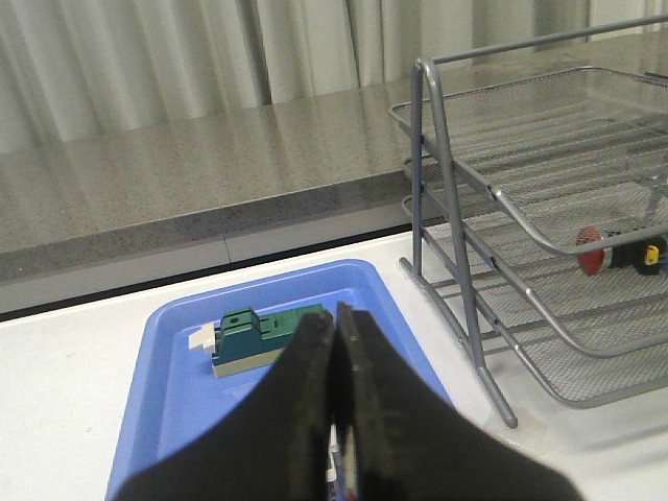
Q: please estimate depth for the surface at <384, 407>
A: 7.5 centimeters.
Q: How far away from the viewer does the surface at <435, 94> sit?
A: 39.9 centimeters.
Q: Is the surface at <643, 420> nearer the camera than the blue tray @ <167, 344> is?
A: Yes.
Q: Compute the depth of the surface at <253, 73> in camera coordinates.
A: 116.5 centimeters.
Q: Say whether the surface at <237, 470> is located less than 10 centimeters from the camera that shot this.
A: Yes.
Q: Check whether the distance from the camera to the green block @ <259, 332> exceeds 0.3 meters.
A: Yes.
